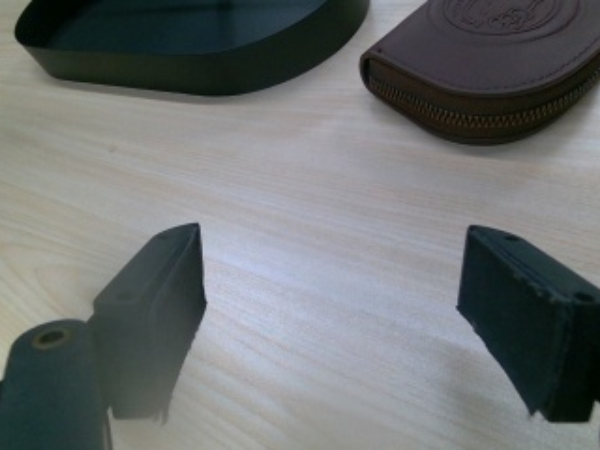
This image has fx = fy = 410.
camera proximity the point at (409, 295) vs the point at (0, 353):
the point at (409, 295)
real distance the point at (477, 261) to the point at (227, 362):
98 mm
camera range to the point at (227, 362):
150 mm
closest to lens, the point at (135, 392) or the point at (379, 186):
the point at (135, 392)
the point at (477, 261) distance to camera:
92 mm
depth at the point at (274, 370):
144 mm
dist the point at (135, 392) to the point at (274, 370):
79 mm
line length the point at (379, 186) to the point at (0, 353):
182 mm
